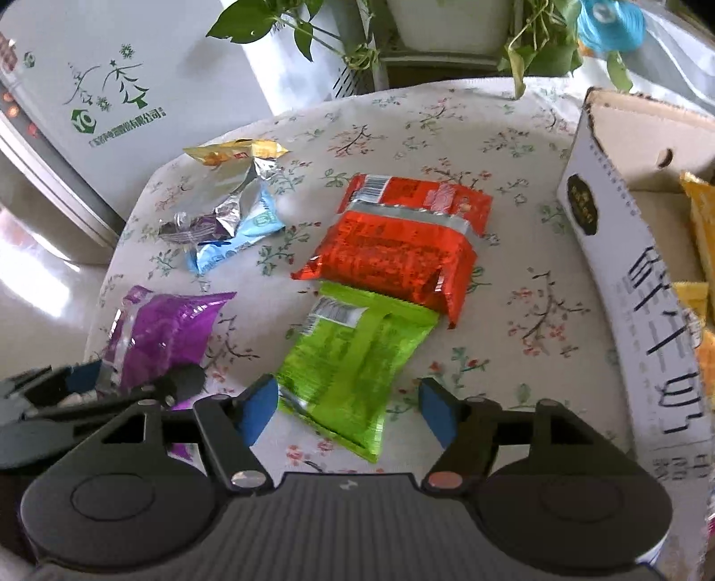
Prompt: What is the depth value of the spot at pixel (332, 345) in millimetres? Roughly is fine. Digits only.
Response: 167

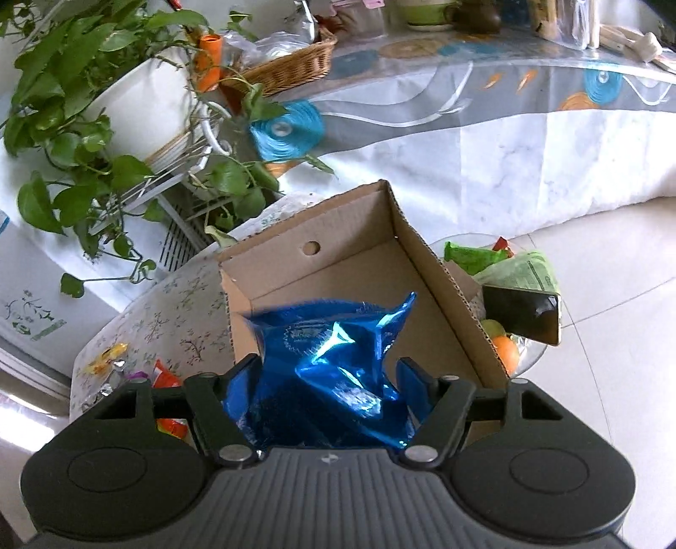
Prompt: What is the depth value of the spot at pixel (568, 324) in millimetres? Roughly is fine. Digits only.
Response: 487

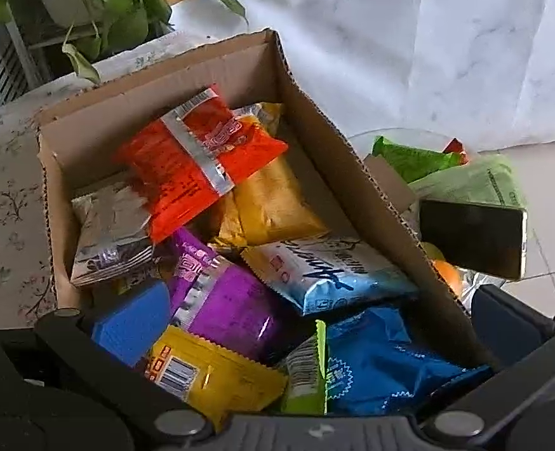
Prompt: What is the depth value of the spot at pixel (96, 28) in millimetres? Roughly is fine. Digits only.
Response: 424

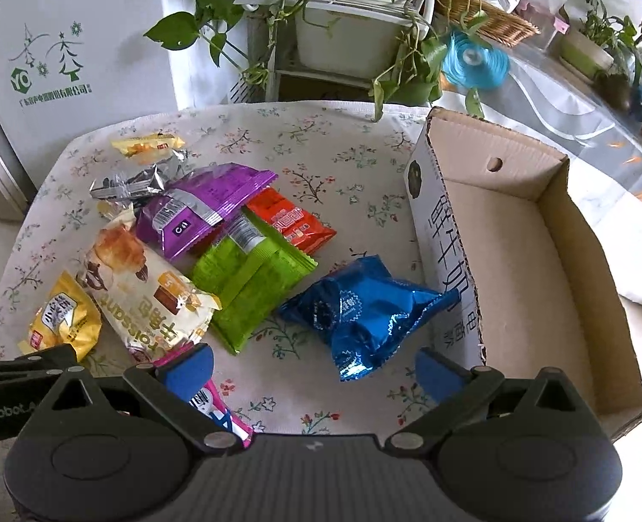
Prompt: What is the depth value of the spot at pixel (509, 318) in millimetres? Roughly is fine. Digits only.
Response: 238

